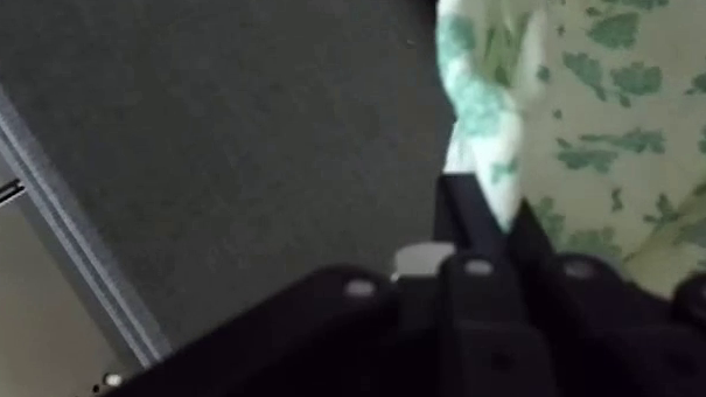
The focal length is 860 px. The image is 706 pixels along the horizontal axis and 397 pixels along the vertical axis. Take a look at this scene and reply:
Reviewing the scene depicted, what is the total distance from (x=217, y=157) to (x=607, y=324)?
1.604 ft

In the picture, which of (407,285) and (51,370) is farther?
(51,370)

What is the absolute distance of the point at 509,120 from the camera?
15.8cm

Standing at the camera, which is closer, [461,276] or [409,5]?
[461,276]

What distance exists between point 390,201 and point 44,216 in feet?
0.923

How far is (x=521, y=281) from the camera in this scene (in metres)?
0.133

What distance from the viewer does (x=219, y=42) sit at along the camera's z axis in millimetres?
611

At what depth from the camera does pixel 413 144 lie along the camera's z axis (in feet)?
2.389

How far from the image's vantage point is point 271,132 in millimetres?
622

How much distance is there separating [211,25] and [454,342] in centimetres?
53.8

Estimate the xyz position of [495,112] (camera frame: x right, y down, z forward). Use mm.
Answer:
(26, -16, 159)

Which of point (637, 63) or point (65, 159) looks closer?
point (637, 63)

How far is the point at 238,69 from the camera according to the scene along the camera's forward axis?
617 millimetres

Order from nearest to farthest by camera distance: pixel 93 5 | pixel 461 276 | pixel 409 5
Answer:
1. pixel 461 276
2. pixel 93 5
3. pixel 409 5

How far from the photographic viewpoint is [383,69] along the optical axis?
72.5 centimetres

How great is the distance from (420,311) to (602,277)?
0.090ft

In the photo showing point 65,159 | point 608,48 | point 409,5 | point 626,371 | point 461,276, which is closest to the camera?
point 626,371

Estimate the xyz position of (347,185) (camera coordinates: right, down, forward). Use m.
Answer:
(-0.005, -0.011, 0.664)

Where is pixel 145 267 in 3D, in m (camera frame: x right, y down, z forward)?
(-0.128, 0.042, 0.526)

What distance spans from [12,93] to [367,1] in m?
0.336

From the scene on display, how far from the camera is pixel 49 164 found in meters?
0.501

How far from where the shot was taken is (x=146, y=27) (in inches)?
22.46

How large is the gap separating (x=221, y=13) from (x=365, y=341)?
1.751 ft
